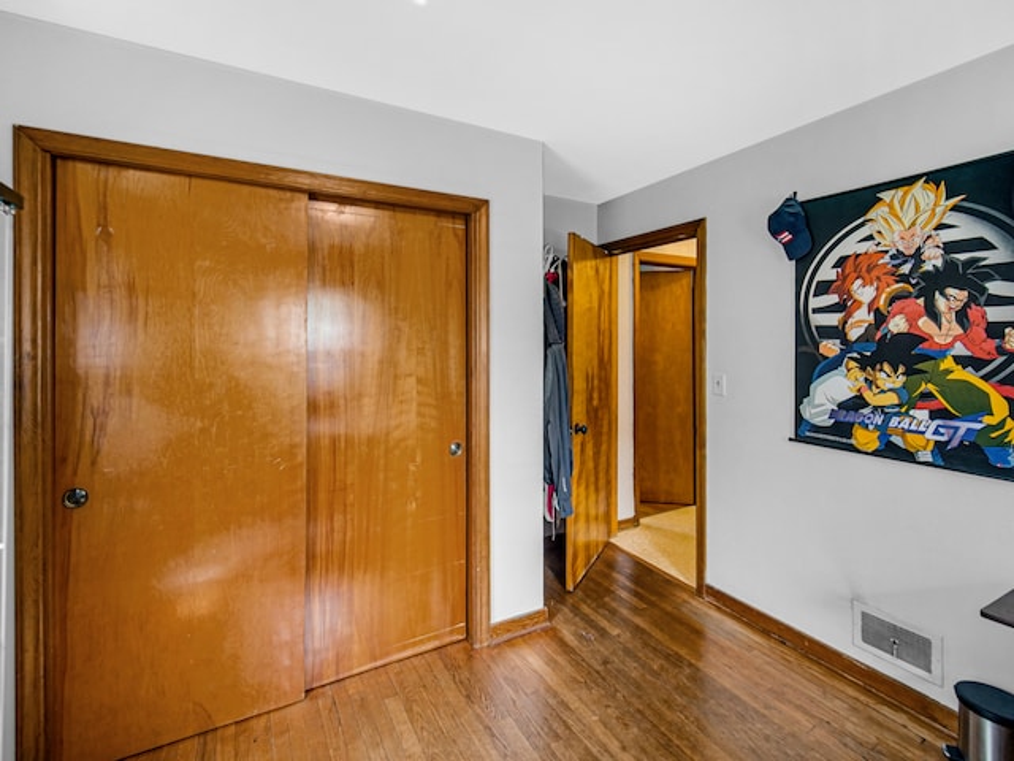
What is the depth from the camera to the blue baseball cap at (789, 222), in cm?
222.3
